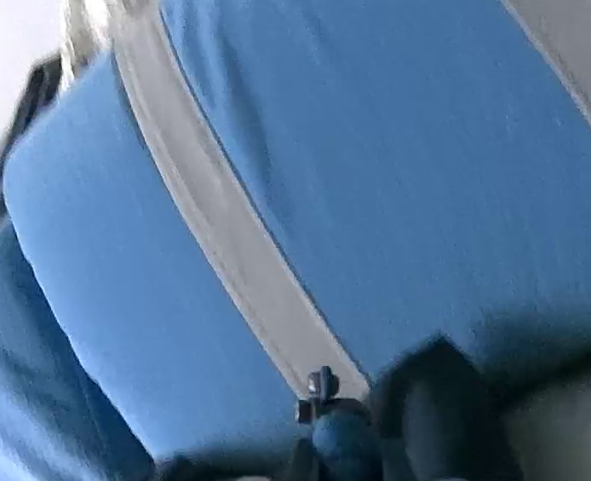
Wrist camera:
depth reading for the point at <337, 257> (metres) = 0.339
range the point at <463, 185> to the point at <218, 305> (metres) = 0.160
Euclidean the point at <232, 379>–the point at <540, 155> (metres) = 0.223
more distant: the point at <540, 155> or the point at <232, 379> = point at <232, 379>
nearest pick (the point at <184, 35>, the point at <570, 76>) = point at <570, 76>
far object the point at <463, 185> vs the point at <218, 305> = point at <218, 305>
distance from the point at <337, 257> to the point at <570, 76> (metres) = 0.153
